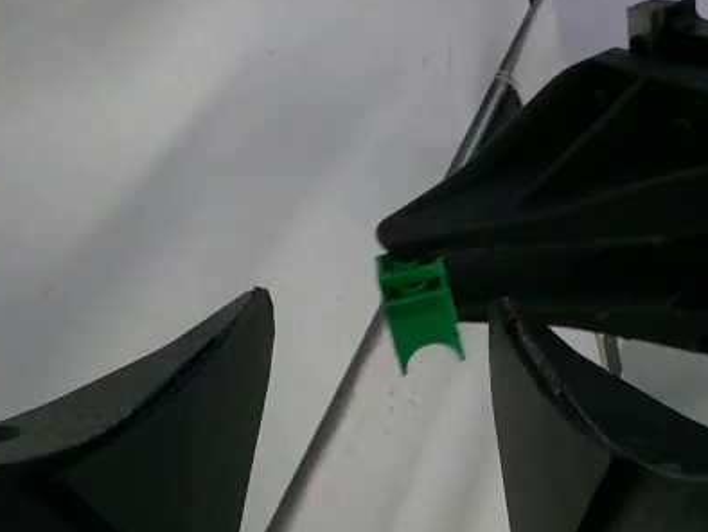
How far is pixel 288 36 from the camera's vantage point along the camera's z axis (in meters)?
0.419

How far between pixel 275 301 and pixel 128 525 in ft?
1.105

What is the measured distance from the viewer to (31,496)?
0.194 feet

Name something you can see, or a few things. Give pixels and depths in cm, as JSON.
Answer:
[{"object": "green lego", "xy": [421, 304], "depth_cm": 16.3}]

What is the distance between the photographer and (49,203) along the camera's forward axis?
296 mm

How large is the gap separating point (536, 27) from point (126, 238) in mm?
595

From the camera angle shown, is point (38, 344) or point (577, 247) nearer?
point (577, 247)

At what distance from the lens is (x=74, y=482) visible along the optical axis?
0.066 m

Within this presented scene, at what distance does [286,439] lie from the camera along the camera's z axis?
0.425 m

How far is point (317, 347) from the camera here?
0.449m

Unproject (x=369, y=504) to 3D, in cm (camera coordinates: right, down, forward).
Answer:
(1.1, 16.3, 49.4)

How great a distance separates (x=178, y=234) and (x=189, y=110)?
0.063 meters

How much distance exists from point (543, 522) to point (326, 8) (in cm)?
41.3

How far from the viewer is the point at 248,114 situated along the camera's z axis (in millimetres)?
392

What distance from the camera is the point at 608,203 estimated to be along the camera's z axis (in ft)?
0.505

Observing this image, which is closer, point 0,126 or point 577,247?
point 577,247

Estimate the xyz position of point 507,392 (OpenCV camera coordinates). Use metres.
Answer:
(0.027, 0.022, 0.121)

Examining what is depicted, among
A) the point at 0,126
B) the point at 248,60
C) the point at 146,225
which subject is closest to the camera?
the point at 0,126
